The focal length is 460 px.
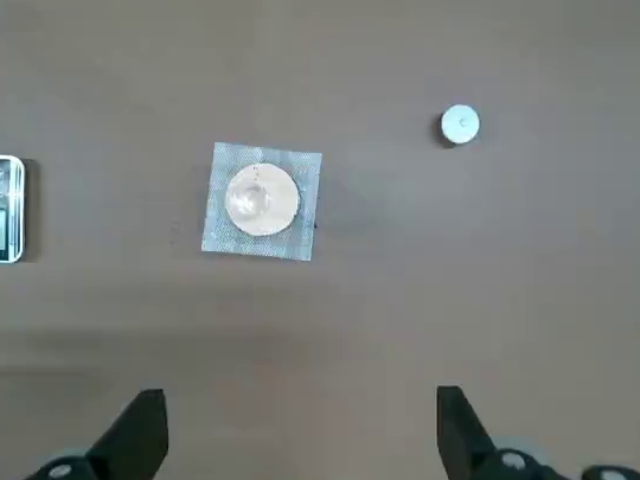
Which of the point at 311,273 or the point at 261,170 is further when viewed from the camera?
the point at 311,273

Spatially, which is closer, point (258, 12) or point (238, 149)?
point (238, 149)

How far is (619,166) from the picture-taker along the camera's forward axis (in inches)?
25.61

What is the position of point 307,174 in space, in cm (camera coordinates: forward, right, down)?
(53.1, -1.4, -7.6)

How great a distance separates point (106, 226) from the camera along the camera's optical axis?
0.662 m

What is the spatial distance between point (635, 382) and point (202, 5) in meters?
0.835

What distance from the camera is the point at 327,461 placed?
673 millimetres

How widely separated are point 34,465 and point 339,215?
0.569 meters

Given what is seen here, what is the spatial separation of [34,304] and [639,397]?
890 millimetres

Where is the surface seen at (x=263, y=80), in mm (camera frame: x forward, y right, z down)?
(652, -80, -229)

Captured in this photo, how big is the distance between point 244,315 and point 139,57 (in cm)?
39.9

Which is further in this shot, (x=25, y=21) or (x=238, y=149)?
(x=25, y=21)

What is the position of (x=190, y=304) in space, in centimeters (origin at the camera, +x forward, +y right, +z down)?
(66.6, -18.6, 9.2)

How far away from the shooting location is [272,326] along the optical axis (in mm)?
666

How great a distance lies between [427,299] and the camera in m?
0.661

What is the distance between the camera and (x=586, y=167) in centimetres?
65.1

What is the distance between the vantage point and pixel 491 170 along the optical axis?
653 millimetres

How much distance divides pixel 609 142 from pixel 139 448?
28.83 inches

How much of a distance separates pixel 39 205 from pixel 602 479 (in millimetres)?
737

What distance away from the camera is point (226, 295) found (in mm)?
665

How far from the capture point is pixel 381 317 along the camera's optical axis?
0.663 m
